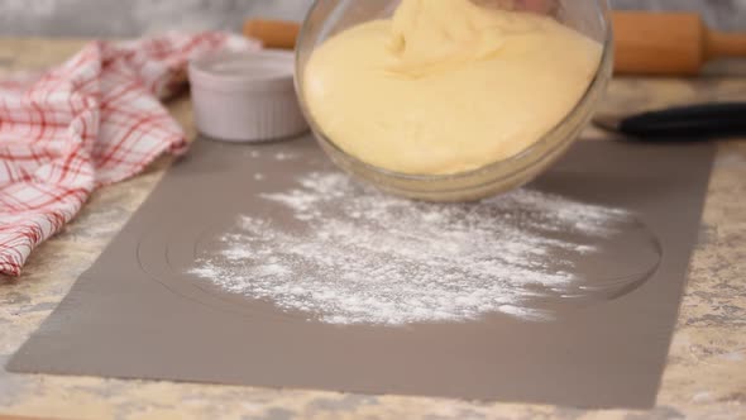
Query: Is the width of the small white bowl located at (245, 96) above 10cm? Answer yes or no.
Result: No
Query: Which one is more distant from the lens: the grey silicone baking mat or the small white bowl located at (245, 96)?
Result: small white bowl
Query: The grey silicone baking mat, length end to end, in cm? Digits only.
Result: 39.6
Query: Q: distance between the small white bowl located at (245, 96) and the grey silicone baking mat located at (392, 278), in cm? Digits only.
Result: 27.4
